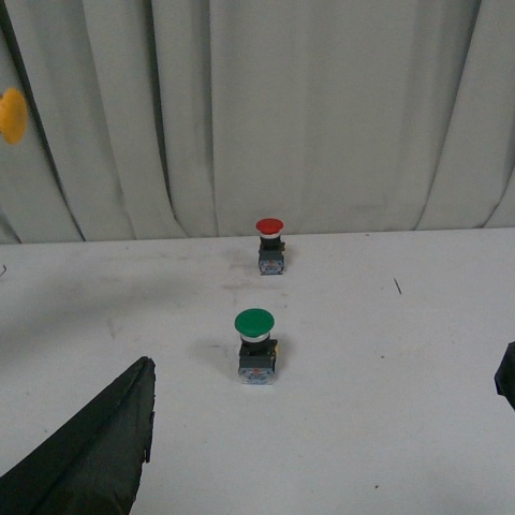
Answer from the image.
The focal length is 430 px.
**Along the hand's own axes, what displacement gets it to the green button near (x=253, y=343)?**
3.3 centimetres left, 20.6 centimetres down, 24.4 centimetres forward

